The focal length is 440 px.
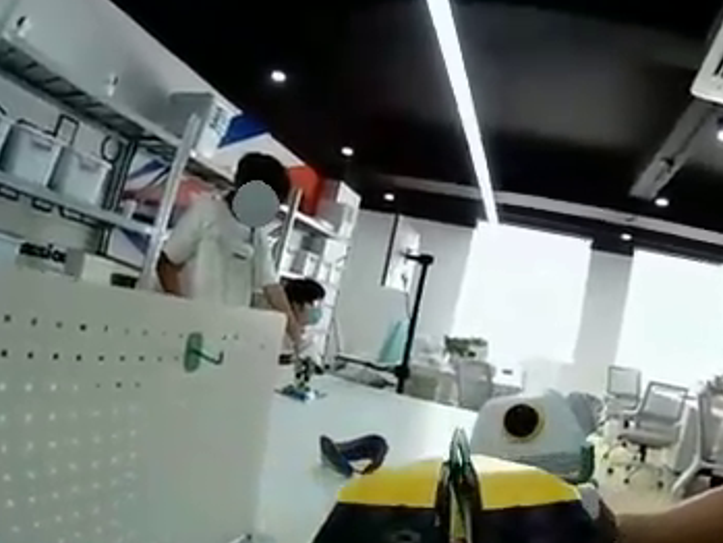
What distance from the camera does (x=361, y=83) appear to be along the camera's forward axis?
11.639 ft

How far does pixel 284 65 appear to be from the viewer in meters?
3.460

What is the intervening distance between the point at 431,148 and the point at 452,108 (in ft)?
3.321

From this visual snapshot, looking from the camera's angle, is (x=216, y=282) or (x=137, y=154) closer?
(x=216, y=282)

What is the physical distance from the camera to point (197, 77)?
10.695 feet

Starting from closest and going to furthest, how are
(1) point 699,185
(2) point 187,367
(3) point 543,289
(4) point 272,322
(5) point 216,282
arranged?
(2) point 187,367, (4) point 272,322, (5) point 216,282, (1) point 699,185, (3) point 543,289

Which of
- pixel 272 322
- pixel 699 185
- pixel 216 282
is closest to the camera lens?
pixel 272 322

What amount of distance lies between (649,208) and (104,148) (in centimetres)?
547.8

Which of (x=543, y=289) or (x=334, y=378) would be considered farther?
(x=543, y=289)

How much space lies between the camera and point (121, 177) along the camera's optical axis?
8.922 ft

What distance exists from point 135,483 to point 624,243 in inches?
243.34

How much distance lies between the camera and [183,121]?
2.738 meters

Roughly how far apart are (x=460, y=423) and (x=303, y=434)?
2.578 feet

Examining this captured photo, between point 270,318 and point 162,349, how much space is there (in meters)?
0.200

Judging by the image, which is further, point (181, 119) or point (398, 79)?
point (398, 79)

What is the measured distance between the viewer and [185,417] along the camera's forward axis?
0.452 metres

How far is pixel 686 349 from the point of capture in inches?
180.93

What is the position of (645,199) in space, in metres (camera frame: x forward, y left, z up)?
(4.202, -3.212, 0.816)

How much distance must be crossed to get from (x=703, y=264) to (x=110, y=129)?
6.889 meters

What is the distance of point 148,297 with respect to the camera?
14.99 inches

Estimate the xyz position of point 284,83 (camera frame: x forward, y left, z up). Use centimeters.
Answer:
(381.2, 77.8, 172.3)

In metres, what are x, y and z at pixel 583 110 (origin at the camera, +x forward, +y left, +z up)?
(2.919, -1.680, 1.259)

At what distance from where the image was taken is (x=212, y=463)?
19.85 inches
